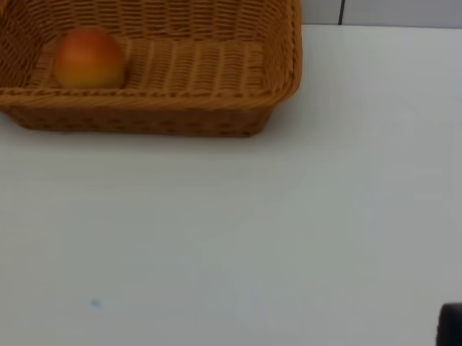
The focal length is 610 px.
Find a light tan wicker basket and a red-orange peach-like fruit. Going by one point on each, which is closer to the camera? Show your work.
Light tan wicker basket: at (211, 43), depth ≈ 65.7 cm
Red-orange peach-like fruit: at (91, 58), depth ≈ 56.3 cm
Comparison: 56.3 < 65.7
Closer: red-orange peach-like fruit
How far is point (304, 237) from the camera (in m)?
0.482
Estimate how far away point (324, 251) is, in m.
0.472
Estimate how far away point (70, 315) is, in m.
0.442
